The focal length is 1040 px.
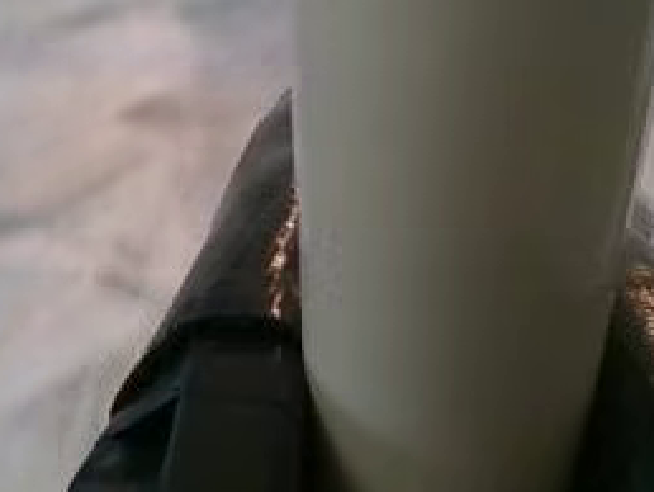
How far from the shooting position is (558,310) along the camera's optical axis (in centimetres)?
6.1

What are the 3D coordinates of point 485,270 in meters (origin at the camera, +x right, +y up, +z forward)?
(0.009, -0.001, 0.060)

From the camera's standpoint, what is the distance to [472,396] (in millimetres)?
64

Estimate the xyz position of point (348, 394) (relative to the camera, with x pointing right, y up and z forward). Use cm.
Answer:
(0.1, -1.0, 6.7)

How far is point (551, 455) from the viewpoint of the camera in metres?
0.067

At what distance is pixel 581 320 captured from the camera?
62mm

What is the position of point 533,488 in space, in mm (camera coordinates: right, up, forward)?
(14, -16, 68)

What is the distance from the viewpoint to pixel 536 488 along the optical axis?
0.223 feet

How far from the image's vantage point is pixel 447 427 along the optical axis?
0.065m

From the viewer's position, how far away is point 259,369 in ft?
0.222

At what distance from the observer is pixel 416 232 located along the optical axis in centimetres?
5.9

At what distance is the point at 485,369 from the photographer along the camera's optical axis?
63 millimetres
